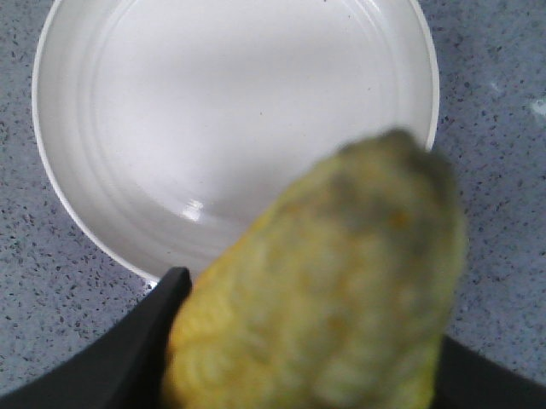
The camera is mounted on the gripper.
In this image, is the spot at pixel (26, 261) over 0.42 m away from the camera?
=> no
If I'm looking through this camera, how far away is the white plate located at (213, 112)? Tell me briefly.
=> From the viewpoint of this photo, the white plate located at (213, 112) is 0.221 m away.
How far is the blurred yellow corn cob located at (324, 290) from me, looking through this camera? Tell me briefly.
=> Measured from the camera, the blurred yellow corn cob located at (324, 290) is 0.073 m away.
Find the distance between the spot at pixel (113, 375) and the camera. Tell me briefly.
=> The spot at pixel (113, 375) appears at a camera distance of 0.068 m.
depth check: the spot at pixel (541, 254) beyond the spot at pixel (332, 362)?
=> yes
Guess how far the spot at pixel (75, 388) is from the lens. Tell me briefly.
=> The spot at pixel (75, 388) appears at a camera distance of 0.065 m.
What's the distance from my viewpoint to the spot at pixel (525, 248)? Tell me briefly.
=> The camera is separated from the spot at pixel (525, 248) by 0.224 m.
